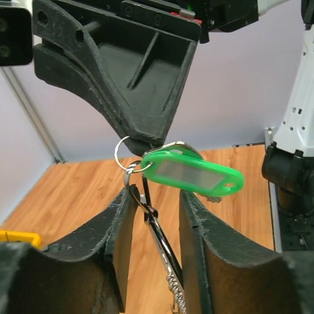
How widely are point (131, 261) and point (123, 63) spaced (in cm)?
48.1

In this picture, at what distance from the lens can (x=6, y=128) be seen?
86.3 cm

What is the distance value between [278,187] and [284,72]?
1.098ft

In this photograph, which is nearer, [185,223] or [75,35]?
[185,223]

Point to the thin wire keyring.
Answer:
(124, 147)

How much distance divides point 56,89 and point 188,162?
2.833 ft

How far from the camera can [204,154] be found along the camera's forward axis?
2.584 feet

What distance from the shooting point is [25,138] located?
930mm

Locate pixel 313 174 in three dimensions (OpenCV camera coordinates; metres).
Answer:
(0.250, 0.029, 0.449)

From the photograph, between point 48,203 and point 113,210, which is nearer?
point 113,210

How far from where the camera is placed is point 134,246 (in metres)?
0.592

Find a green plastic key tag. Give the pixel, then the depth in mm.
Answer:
(191, 173), 121 mm

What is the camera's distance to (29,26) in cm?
20.2

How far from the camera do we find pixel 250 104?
2.541ft

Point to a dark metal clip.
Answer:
(160, 229)

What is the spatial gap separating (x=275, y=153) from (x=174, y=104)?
389 millimetres

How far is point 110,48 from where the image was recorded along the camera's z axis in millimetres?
171

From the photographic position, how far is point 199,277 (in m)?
0.079

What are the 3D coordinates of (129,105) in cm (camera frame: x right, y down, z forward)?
(-1.3, -2.4, 13.2)

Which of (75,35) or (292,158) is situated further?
(292,158)
